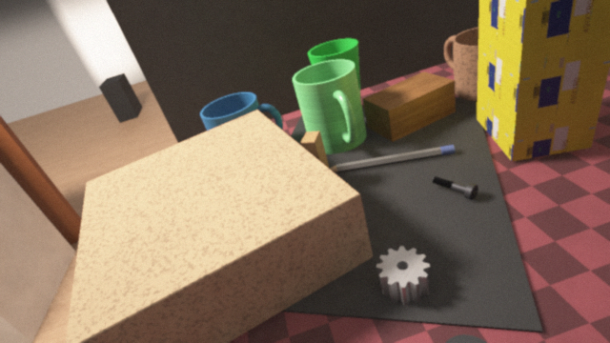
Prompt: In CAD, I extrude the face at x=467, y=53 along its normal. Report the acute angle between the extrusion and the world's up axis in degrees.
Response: 90°

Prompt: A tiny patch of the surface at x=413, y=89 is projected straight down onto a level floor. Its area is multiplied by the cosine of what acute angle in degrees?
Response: 0°

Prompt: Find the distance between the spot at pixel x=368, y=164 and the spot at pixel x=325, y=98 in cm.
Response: 9.2 cm

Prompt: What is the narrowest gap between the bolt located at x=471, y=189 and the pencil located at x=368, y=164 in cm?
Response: 4.5 cm

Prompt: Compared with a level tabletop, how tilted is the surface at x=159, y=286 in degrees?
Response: 0°

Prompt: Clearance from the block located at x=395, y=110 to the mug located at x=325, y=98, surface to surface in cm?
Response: 0.6 cm

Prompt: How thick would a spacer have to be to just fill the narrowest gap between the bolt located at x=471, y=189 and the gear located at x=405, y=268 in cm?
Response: 9.1 cm

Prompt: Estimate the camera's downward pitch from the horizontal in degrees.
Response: 33°

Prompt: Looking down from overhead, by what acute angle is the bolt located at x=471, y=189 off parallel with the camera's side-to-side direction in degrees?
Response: 47°

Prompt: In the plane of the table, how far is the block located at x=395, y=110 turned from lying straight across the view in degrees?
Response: 25°

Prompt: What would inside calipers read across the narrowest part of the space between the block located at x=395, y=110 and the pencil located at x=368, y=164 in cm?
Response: 4.2 cm

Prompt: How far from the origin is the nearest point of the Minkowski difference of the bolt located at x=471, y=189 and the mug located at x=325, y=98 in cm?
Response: 10.1 cm

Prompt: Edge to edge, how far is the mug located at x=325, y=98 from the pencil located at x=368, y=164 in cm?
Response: 2.3 cm

